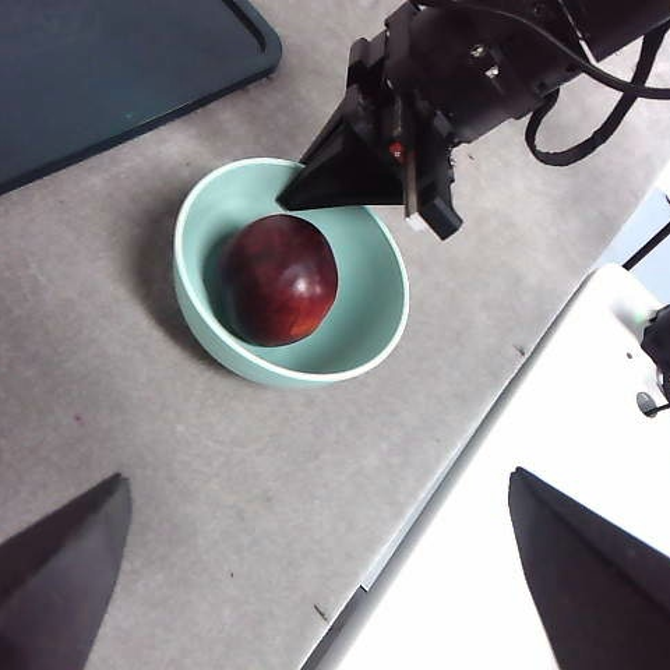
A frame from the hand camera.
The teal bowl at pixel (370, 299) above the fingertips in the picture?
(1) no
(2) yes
2

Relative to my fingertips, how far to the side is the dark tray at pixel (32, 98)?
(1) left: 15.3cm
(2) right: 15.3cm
1

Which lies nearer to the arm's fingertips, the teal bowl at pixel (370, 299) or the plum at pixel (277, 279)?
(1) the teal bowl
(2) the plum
2

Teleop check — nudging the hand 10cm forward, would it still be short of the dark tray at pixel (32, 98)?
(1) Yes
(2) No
1

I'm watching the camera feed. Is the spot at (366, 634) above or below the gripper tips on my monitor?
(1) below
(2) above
1

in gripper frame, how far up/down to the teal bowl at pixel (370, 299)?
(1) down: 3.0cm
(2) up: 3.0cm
1

